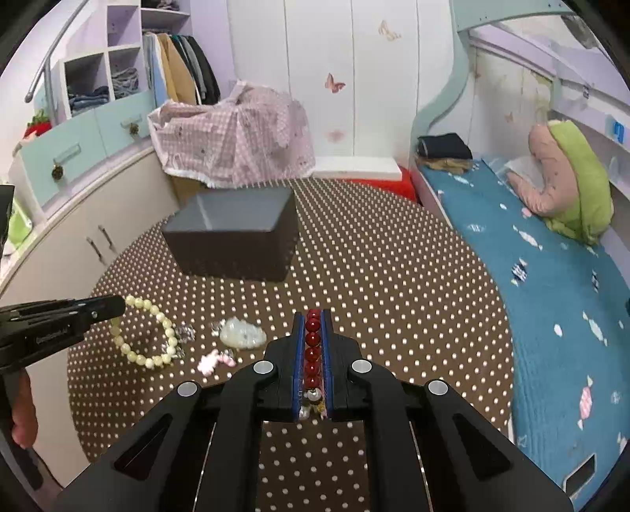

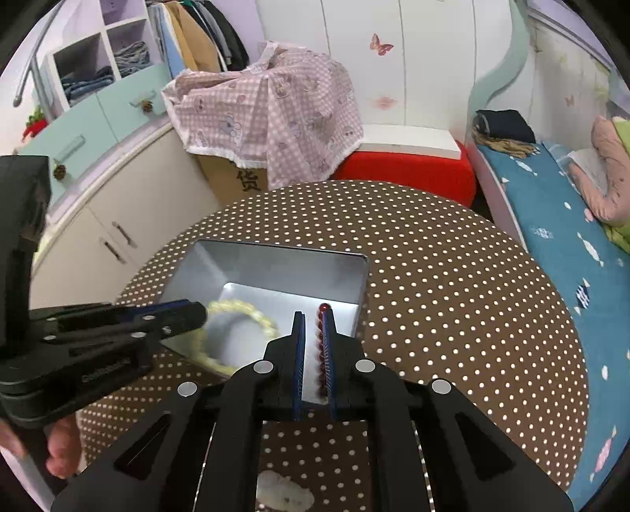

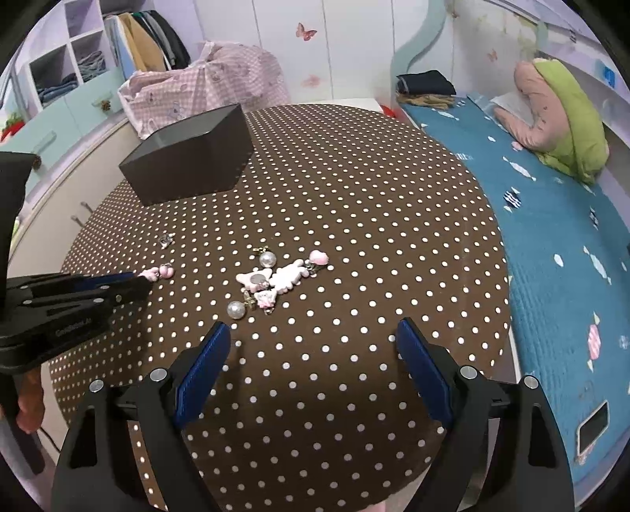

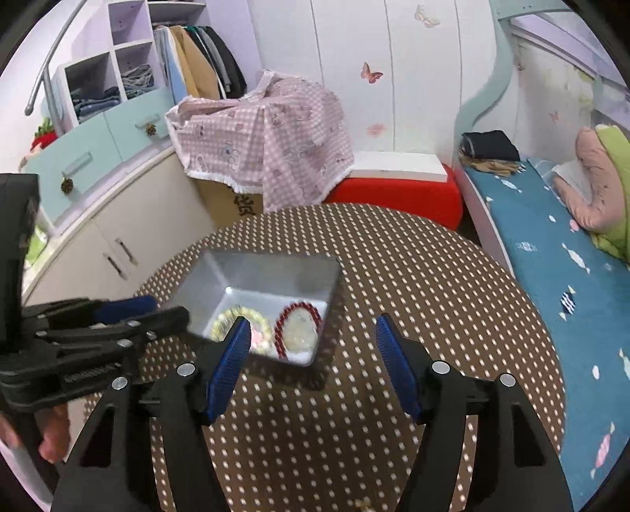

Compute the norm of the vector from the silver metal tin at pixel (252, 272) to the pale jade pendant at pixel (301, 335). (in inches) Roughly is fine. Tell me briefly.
I'd say 3 in.

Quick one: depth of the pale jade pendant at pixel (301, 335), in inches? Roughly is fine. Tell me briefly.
9 in from the camera.

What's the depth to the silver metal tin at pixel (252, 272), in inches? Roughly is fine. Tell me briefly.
It's 10 in away.

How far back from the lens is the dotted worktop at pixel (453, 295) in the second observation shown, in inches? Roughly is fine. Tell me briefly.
The depth is 8 in.

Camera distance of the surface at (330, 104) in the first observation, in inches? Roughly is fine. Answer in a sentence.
The camera is 52 in from the surface at (330, 104) in the first observation.

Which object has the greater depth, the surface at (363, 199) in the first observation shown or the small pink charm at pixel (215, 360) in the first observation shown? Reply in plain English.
The surface at (363, 199) in the first observation shown, by depth.

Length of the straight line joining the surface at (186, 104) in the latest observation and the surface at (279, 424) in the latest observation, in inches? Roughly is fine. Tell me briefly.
approx 43 in

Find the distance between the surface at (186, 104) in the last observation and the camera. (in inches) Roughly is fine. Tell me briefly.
That's 30 in.

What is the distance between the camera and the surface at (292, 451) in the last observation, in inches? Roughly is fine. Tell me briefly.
Estimated at 6 in.

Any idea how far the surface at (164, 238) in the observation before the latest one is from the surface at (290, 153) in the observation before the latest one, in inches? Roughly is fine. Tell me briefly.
Best guess: 7 in.

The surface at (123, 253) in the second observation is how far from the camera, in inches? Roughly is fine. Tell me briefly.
About 26 in.

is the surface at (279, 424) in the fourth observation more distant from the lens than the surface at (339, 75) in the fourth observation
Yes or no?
no

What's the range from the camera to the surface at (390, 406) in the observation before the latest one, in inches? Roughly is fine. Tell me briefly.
4 in from the camera.

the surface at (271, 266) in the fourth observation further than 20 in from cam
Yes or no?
no

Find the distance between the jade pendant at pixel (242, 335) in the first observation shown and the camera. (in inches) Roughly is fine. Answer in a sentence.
The camera is 8 in from the jade pendant at pixel (242, 335) in the first observation shown.

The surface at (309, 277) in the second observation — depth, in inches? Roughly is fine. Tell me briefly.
That's 7 in.

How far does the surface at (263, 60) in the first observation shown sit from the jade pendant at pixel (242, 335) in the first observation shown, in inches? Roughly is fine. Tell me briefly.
Just about 65 in.

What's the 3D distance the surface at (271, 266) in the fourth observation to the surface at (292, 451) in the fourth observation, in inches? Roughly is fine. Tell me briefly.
roughly 7 in

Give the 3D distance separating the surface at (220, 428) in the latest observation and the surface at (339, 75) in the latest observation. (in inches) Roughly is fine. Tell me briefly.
About 61 in, straight-line.

